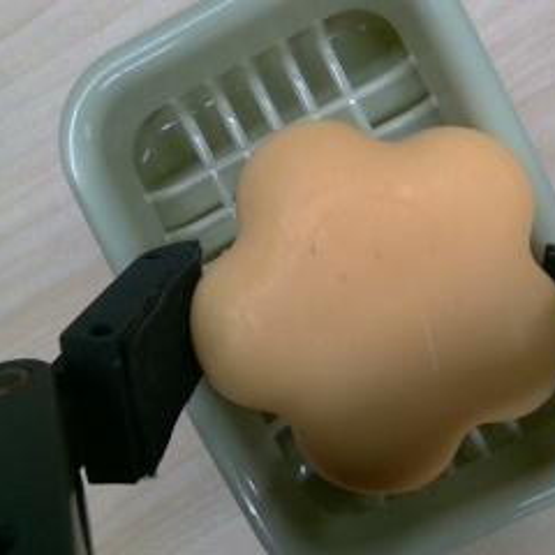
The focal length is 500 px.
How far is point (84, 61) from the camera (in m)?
0.13
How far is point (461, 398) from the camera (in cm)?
7.5
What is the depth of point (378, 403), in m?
0.07
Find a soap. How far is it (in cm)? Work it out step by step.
Pixel: (382, 322)
Edge pixels: (372, 492), (391, 141)
Size in the image = √((391 − 372)² + (492 − 141)²) = 352 px
Real size ≈ 5.6 cm
Distance = focal length × real size / size in the image = 500 × 5.6 / 352 = 8.0 cm
